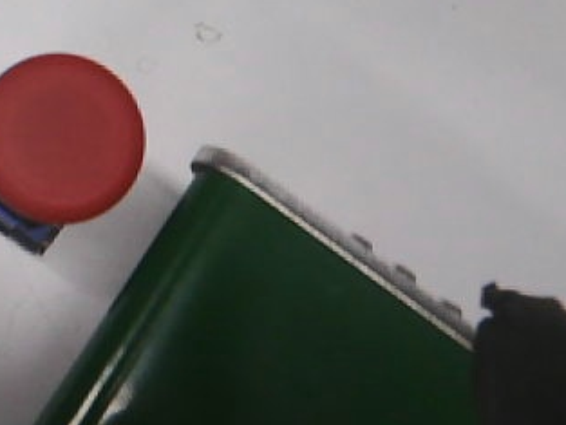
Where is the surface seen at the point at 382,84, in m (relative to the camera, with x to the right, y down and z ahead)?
(0.033, -0.043, 0.303)

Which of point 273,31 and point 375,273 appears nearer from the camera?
point 375,273

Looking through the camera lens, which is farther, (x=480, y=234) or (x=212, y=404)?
(x=480, y=234)

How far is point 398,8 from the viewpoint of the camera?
309mm

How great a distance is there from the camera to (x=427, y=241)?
0.302m

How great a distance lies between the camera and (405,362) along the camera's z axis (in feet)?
0.724

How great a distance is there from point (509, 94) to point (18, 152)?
0.192 m

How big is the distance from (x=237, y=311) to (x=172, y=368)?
20 millimetres

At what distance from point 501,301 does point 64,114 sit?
11.4 centimetres

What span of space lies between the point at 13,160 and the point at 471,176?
173 millimetres

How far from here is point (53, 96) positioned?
192mm

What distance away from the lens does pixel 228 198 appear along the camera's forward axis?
0.210 metres

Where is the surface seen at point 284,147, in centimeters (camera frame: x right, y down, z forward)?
(0.1, -2.1, 28.8)

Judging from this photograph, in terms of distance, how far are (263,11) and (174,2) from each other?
0.030 metres

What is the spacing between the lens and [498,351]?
0.108 m

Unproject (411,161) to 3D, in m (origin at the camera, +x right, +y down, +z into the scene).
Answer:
(0.043, -0.017, 0.303)

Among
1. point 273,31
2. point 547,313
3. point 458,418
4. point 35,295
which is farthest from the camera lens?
point 273,31

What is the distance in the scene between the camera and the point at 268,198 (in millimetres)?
212

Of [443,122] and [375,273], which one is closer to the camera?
[375,273]

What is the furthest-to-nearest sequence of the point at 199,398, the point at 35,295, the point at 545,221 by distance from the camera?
the point at 545,221 → the point at 35,295 → the point at 199,398

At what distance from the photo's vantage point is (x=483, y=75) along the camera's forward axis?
31.8 cm

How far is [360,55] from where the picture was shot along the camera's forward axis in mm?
301
